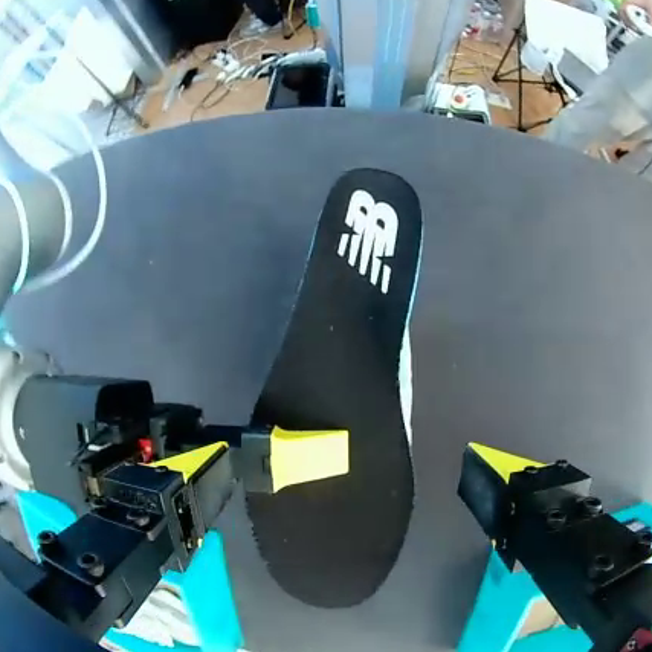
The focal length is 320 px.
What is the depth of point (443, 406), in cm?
38.6
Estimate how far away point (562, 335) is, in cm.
38.6
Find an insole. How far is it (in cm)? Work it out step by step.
Pixel: (374, 480)
Edges: (265, 386), (399, 390)
Span in pixels = √((399 − 265)² + (390 − 386)²) = 134 px
True span ≈ 6.5 cm
Depth = focal length × true span / span in pixels = 320 × 6.5 / 134 = 15.5 cm
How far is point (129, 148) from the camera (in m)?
0.423
